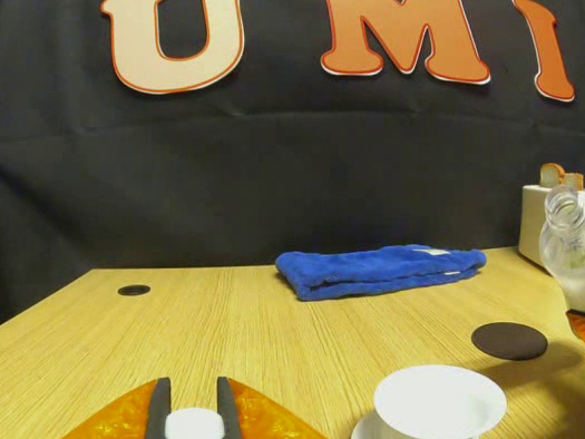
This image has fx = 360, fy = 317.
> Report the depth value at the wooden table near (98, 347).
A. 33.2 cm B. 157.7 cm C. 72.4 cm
A
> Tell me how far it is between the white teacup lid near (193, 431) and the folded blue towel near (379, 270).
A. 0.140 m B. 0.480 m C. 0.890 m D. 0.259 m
B
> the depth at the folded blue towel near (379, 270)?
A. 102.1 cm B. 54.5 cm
B
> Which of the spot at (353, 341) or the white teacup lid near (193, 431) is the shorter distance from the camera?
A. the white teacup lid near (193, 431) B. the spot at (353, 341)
A
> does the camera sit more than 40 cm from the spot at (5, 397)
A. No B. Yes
A
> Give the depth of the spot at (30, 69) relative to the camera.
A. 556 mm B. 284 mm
A
